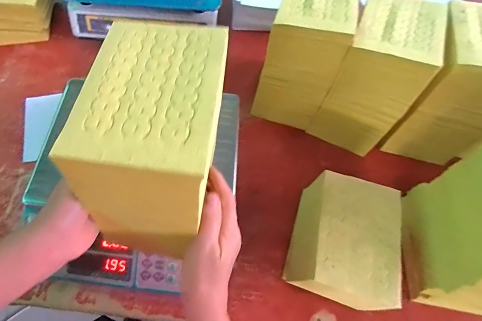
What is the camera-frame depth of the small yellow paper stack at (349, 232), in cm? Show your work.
Edges: (343, 174), (343, 305)
Real size across the view ≈ 19.6 cm
Size in pixels = 305 - 174 = 131 px
Focal length ≈ 310 px
Depth = focal length · real size / size in pixels = 310 · 19.6 / 131 = 46.4 cm
